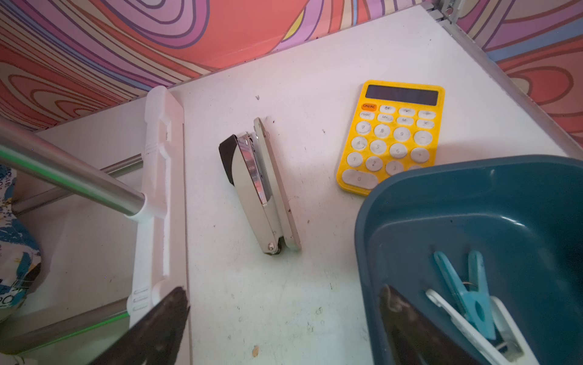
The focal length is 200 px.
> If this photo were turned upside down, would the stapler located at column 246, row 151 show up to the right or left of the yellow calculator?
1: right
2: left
1: right
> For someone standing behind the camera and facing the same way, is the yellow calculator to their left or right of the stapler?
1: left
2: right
2: right
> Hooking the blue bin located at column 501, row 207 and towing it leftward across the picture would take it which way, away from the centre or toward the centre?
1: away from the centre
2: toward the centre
2: toward the centre
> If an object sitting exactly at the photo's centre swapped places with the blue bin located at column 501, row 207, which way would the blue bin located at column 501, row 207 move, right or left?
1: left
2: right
1: left
